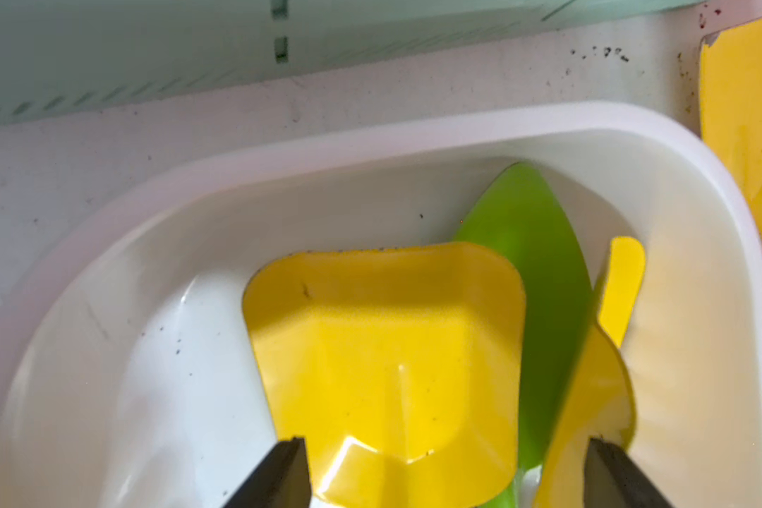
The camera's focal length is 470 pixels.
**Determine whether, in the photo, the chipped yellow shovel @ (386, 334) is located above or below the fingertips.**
In the photo, the chipped yellow shovel @ (386, 334) is above the fingertips.

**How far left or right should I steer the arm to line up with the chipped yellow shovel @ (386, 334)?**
From here, 14 millimetres to the left.

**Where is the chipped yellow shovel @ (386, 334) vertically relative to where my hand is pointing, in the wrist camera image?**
About 6 millimetres up.

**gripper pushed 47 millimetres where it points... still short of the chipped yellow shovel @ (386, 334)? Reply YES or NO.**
NO

